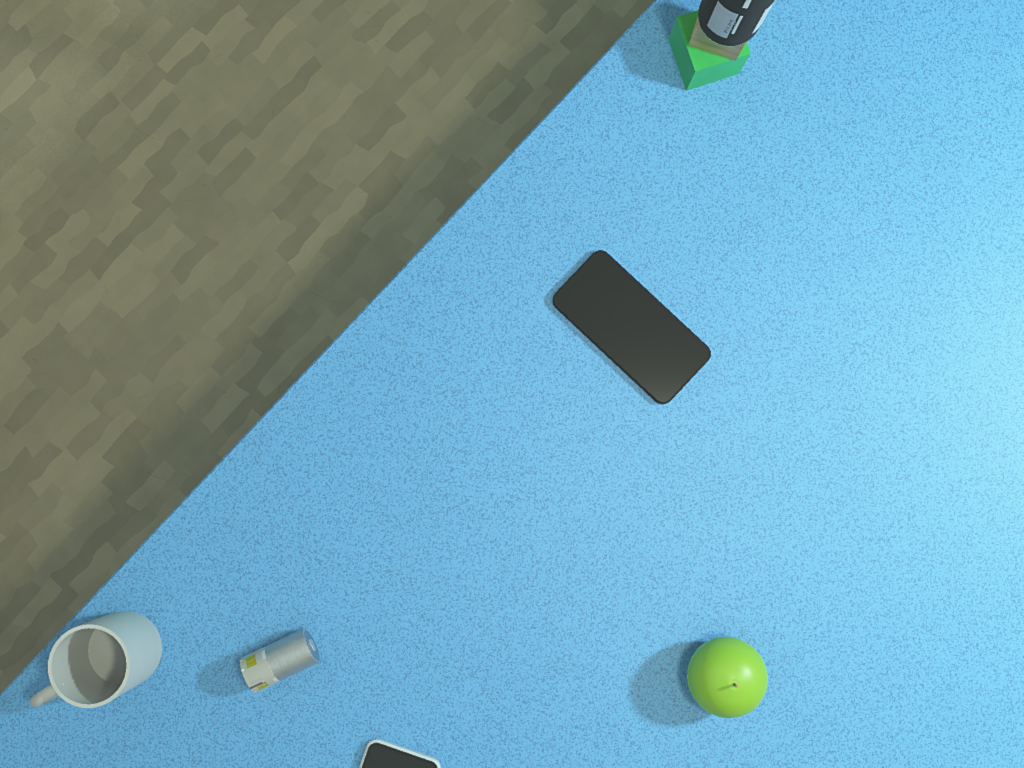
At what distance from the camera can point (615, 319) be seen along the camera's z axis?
100.1 cm

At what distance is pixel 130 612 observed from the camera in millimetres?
986

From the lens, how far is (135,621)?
0.96 meters

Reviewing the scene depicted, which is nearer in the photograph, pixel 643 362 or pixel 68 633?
pixel 68 633

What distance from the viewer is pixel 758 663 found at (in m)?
0.94

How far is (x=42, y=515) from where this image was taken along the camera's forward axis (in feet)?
5.41

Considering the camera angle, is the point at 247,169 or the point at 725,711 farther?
the point at 247,169

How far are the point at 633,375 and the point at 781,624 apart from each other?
0.26 meters

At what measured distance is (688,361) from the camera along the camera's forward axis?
99.8cm

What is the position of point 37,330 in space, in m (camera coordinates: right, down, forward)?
(-0.714, -0.081, 1.667)

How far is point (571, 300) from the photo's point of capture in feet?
3.29

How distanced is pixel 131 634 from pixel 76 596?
78.4 centimetres

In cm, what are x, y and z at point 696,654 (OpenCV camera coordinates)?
(15.9, 23.3, 95.3)

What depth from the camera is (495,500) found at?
99.8 cm

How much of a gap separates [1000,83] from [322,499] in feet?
2.40

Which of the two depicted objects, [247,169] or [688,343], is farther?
[247,169]

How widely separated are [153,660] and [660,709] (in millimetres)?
448
